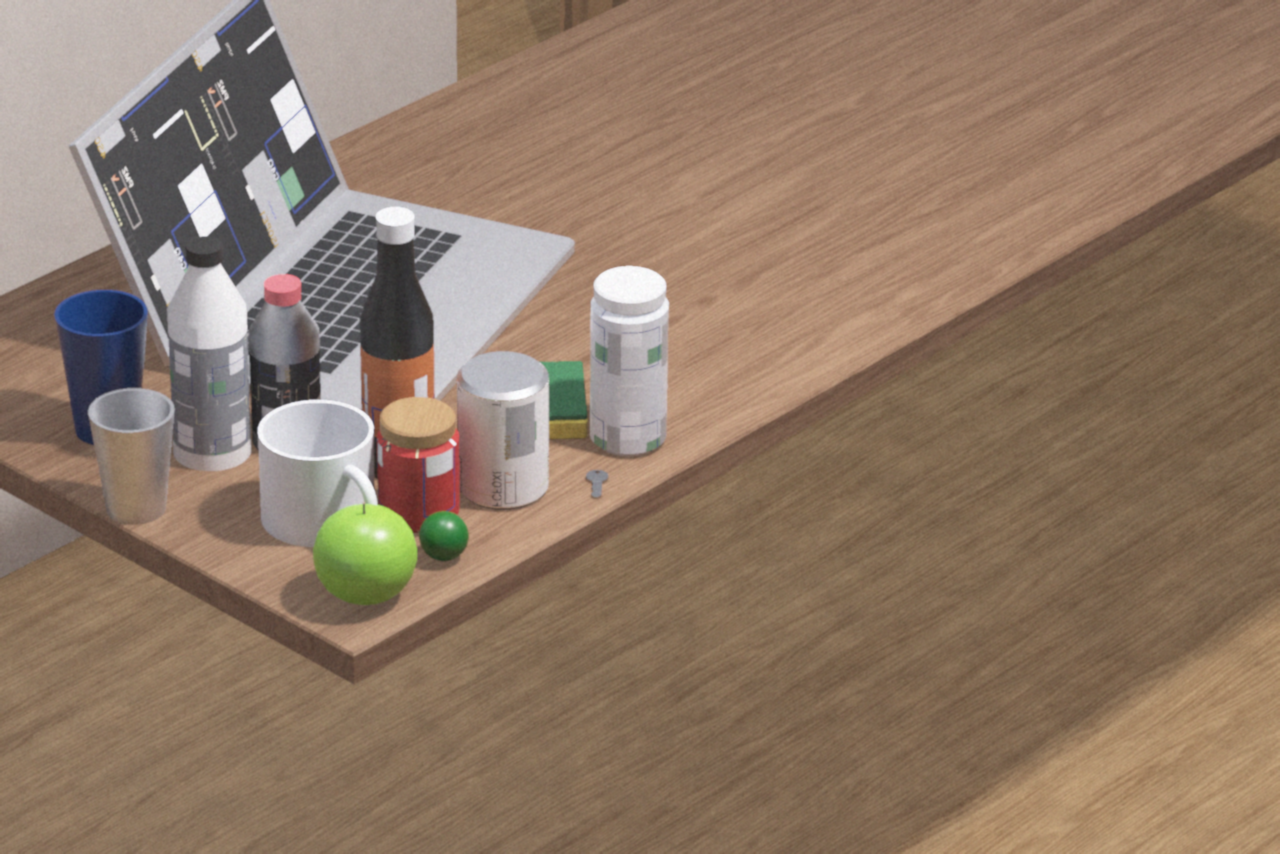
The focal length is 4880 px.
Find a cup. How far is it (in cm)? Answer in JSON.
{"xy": [100, 348], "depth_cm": 396.8}
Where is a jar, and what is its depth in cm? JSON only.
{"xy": [629, 361], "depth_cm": 397.0}
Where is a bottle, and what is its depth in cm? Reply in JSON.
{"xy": [282, 351], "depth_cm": 396.4}
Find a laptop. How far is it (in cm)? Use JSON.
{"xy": [284, 205], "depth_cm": 429.8}
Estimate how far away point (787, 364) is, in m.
4.155
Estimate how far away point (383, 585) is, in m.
3.793
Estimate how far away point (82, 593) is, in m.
5.329
